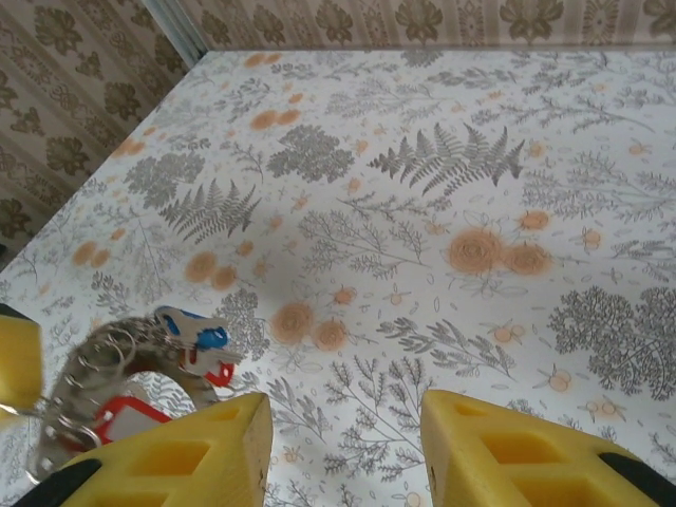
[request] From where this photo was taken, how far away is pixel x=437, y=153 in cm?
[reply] Approximately 42.8 cm.
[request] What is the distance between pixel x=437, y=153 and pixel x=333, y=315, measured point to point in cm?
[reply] Approximately 20.1 cm.
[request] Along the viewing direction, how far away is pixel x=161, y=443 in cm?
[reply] Approximately 6.9 cm.
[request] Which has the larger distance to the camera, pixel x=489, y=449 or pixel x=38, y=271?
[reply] Pixel x=38, y=271.
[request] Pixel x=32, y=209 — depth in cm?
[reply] Approximately 69.0 cm.
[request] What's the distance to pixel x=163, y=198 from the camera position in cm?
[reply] Approximately 56.2 cm.
